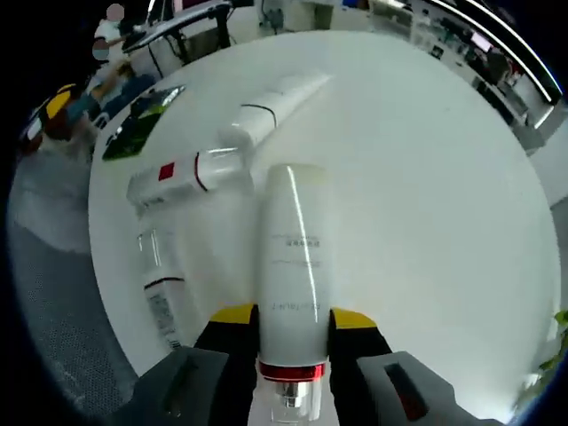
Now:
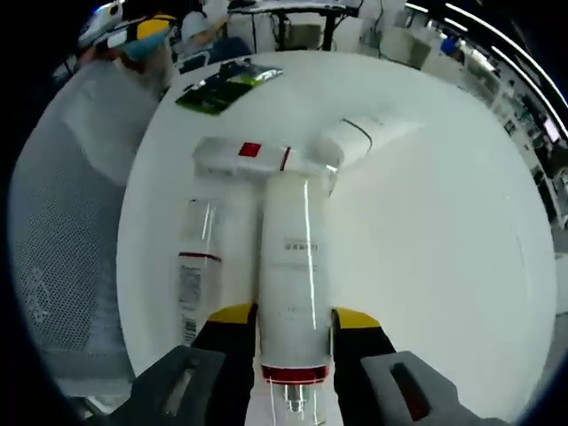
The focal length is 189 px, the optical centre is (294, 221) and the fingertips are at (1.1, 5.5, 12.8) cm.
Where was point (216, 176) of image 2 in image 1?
[152, 207]
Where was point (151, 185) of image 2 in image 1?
[108, 239]
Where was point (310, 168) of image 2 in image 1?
[219, 163]
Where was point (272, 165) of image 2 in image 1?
[189, 176]
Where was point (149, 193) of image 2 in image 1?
[109, 246]
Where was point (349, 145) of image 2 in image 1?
[253, 125]
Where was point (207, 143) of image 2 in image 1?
[133, 182]
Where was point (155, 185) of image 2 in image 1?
[111, 237]
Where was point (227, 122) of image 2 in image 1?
[147, 155]
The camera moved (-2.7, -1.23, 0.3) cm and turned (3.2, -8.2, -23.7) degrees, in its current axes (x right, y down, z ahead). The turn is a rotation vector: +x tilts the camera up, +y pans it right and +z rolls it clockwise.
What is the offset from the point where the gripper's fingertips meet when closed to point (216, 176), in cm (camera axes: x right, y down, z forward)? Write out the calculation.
Same point in image 1: (152, 207)
Lens distortion: too large to triangulate
Depth ≈ 15.7 cm
Right of the camera ≈ -7.2 cm
Down from the camera ≈ -4.1 cm
From the fingertips = (right, down, depth) − fingertips = (-7.2, -4.1, 15.7) − (1.1, 5.5, 12.8) = (-8.3, -9.6, 2.9) cm
Between the fingers? no
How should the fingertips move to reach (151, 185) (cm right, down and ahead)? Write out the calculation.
Same point in image 1: (108, 239)
Lens distortion: too large to triangulate
Depth ≈ 15.9 cm
Right of the camera ≈ -15.7 cm
Down from the camera ≈ -3.9 cm
From the fingertips = (right, down, depth) − fingertips = (-15.7, -3.9, 15.9) − (1.1, 5.5, 12.8) = (-16.8, -9.4, 3.1) cm
Between the fingers? no
